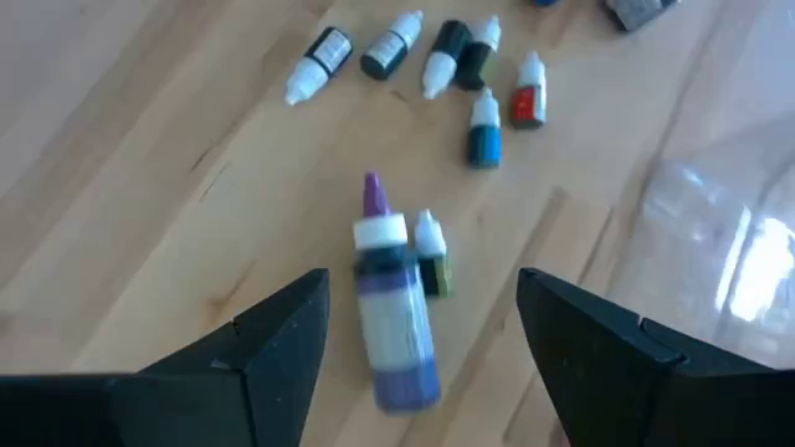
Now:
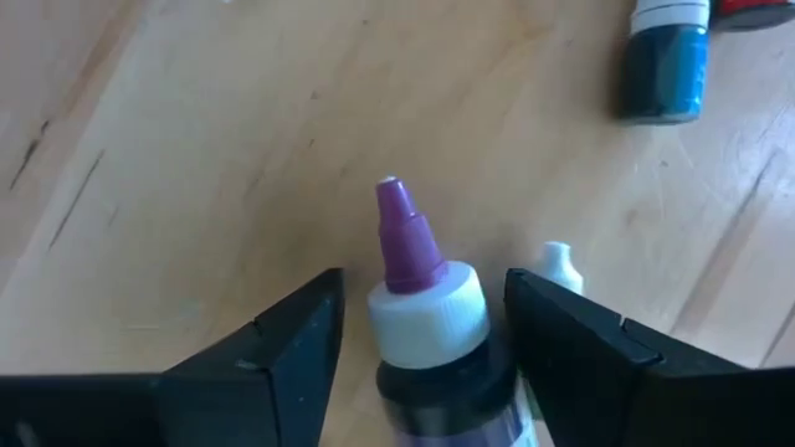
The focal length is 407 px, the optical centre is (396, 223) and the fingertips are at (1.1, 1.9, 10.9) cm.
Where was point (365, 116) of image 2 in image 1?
[348, 154]
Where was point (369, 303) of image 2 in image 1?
[353, 226]
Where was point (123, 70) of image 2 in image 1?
[244, 130]
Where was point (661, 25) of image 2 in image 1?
[480, 123]
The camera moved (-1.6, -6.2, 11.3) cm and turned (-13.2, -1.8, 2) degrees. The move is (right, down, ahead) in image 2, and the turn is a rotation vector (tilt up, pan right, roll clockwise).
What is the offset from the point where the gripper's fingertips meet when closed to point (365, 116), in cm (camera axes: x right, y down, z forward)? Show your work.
In image 1: (348, 154)
Lens distortion: small
Corrected for the turn = (348, 154) rotated by (13.2, 1.8, -2) degrees = (354, 54)
Shift in y = 54 - 116 = -62 px
Pixels from centre = 54 - 223 = -169 px
Depth = (focal length * move down - pixels from centre * move ahead) / shift = (407 * (-6.2) - (-169) * 11.3) / (-62) = (-2523.4 - (-1909.7)) / (-62) = -613.7 / (-62) = 9.9 cm
Right of the camera = (x - centre x) * depth / focal length = (365 - 396) * 9.9 / 407 = -0.8 cm
Down from the camera = (y - centre y) * depth / focal length = (116 - 223) * 9.9 / 407 = -2.6 cm
From the fingertips = (right, down, depth) - fingertips = (-0.8, -2.6, 9.9) - (1.1, 1.9, 10.9) = (-1.9, -4.5, -1.0) cm
If I closed now, would that point be between the fingertips? no
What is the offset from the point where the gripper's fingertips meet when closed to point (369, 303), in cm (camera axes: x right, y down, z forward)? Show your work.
In image 1: (353, 226)
Lens distortion: small
Corrected for the turn = (353, 226) rotated by (13.2, 1.8, -2) degrees = (364, 132)
Shift in y = 132 - 303 = -171 px
Pixels from centre = 132 - 223 = -91 px
Depth = (focal length * move down - pixels from centre * move ahead) / shift = (407 * (-6.2) - (-91) * 11.3) / (-171) = (-2523.4 - (-1028.3)) / (-171) = -1495.1 / (-171) = 8.7 cm
Right of the camera = (x - centre x) * depth / focal length = (369 - 396) * 8.7 / 407 = -0.6 cm
Down from the camera = (y - centre y) * depth / focal length = (303 - 223) * 8.7 / 407 = 1.7 cm
From the fingertips = (right, down, depth) - fingertips = (-0.6, 1.7, 8.7) - (1.1, 1.9, 10.9) = (-1.7, -0.2, -2.2) cm
If I closed now, would that point be between the fingertips? yes
